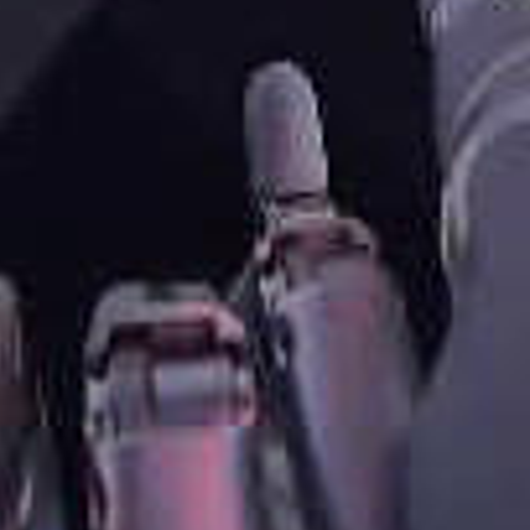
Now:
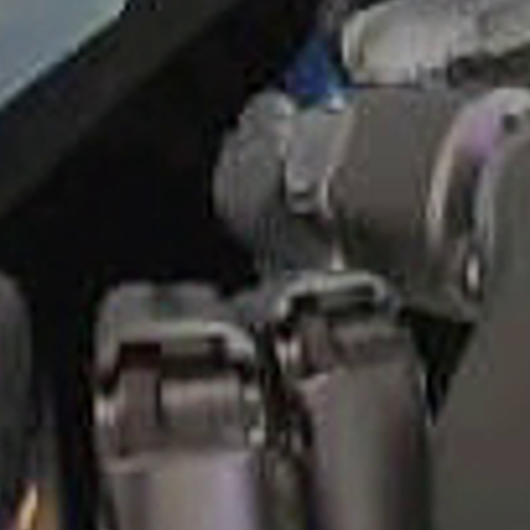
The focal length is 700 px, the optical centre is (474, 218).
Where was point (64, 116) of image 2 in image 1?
out of view
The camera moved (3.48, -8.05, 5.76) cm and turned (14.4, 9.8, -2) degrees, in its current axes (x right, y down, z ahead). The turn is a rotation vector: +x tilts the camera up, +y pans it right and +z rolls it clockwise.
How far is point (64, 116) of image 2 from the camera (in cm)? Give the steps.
Match in image 1: out of view, so can't triangulate
Depth ≈ 33.5 cm
